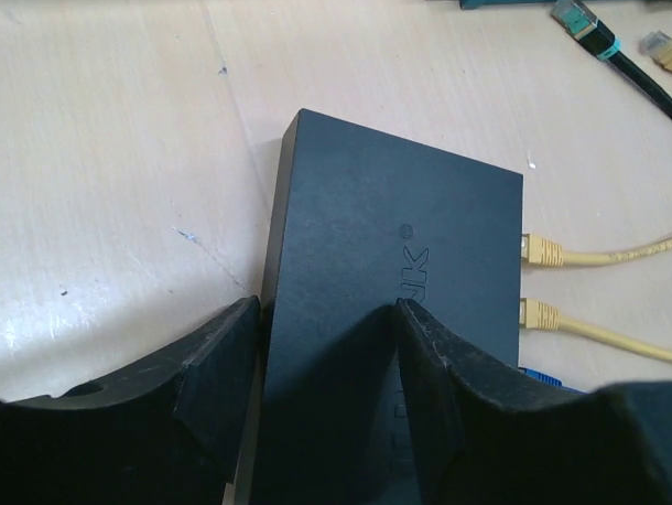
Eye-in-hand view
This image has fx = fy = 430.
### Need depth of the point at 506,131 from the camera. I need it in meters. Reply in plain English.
The distance between the lens and the point at 506,131 is 0.213 meters.

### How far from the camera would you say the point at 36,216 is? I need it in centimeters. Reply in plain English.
The distance between the lens and the point at 36,216 is 13.7 centimeters.

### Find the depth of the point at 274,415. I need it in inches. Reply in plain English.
Relative to the camera, the point at 274,415 sits at a depth of 4.8 inches.

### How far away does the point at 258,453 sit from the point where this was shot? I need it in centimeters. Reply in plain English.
In camera coordinates, the point at 258,453 has a depth of 11.9 centimeters.

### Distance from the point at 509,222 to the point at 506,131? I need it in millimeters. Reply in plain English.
Going straight from the point at 506,131 to the point at 509,222 covers 72 millimeters.

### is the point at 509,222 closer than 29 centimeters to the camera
Yes.

